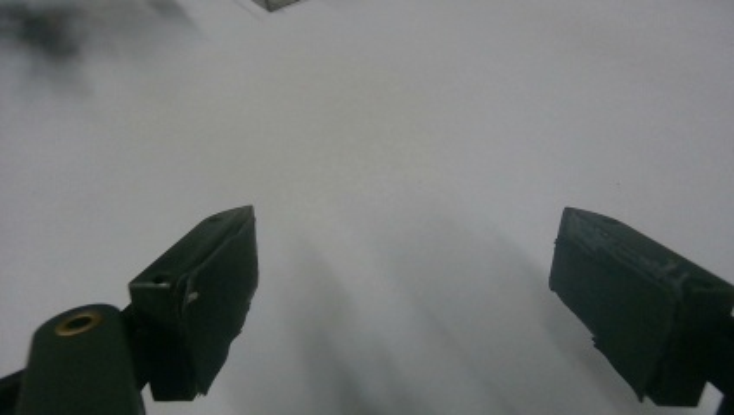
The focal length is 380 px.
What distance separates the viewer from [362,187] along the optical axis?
0.600 ft

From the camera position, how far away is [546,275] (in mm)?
147

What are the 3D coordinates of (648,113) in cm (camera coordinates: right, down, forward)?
(15.6, -5.3, 20.5)

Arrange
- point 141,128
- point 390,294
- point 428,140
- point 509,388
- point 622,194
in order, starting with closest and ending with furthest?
1. point 509,388
2. point 390,294
3. point 622,194
4. point 428,140
5. point 141,128

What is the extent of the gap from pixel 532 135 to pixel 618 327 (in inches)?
5.72

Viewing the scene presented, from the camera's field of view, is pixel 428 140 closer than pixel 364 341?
No

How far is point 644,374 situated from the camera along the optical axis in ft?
0.22

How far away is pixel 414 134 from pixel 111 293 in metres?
0.16

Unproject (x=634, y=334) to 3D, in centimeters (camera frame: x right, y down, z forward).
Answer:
(5.1, 2.4, 7.0)

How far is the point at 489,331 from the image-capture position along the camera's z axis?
13.5cm

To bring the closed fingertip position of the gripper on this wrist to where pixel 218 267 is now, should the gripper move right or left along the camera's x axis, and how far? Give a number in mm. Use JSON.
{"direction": "left", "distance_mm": 39}

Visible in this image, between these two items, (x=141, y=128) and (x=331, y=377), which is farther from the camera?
(x=141, y=128)

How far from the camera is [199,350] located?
69mm

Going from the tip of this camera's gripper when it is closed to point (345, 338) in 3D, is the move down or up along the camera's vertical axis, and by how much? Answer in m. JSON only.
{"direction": "down", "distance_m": 0.039}

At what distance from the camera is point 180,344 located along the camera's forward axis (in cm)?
6.5

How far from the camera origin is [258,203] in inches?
7.12

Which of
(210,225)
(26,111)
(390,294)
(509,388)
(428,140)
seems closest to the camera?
(210,225)

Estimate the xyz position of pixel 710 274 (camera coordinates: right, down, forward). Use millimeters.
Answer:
(59, 11, 63)

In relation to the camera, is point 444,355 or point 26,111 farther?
point 26,111

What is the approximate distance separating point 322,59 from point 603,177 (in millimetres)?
188

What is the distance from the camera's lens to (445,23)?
285 millimetres

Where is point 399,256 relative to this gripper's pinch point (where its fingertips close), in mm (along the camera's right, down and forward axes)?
(5, 12, 45)

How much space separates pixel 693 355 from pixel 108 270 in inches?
7.64

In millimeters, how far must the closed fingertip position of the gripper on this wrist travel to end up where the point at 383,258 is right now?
47

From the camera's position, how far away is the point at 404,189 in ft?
0.59

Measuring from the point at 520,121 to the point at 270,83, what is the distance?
15.6cm
